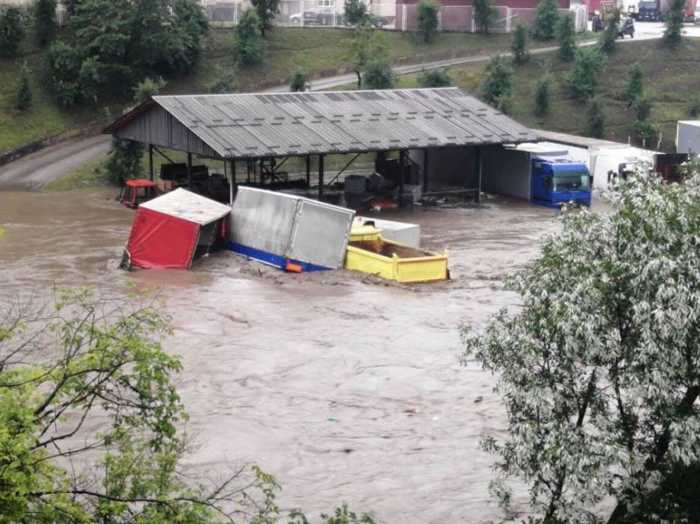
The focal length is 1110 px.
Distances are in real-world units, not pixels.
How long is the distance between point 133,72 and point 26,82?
5720 mm

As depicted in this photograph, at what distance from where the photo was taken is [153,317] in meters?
11.0

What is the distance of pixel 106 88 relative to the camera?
182 feet

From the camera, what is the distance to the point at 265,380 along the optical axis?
2185cm

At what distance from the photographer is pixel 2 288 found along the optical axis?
28.8 metres

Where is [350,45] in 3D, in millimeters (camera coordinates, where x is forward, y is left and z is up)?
(59162, -43, 11567)

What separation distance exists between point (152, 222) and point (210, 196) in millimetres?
9602

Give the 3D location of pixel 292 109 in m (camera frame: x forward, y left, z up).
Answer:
(41.97, 2.18, 5.80)

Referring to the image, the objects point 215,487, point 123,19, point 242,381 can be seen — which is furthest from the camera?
point 123,19

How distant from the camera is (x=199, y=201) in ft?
112

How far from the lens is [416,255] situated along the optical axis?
31.1 m

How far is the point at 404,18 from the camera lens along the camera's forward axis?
219 feet

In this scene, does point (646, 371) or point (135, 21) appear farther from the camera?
point (135, 21)

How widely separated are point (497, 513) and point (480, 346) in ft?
14.0

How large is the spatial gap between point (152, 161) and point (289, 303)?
69.7 feet

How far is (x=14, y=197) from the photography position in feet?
142

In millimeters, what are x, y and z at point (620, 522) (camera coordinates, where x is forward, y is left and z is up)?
(11968, -2917, -2808)

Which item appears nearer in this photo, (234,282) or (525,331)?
(525,331)

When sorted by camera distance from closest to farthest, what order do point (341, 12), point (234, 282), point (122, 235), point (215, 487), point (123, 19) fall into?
point (215, 487)
point (234, 282)
point (122, 235)
point (123, 19)
point (341, 12)

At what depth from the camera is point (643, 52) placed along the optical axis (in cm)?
6529

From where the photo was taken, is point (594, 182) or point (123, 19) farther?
point (123, 19)

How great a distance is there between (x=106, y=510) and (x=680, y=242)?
594 cm

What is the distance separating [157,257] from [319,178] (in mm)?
9359
